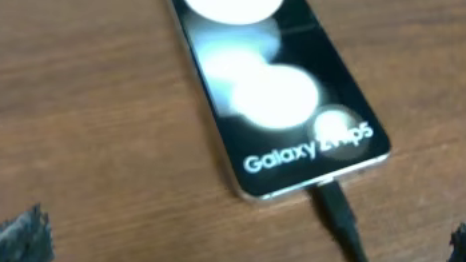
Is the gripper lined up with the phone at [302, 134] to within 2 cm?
no
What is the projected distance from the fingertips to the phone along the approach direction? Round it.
About 9 cm, forward only.
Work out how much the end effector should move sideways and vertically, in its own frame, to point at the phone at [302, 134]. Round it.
It's 2 cm right and 3 cm down in the gripper's frame.
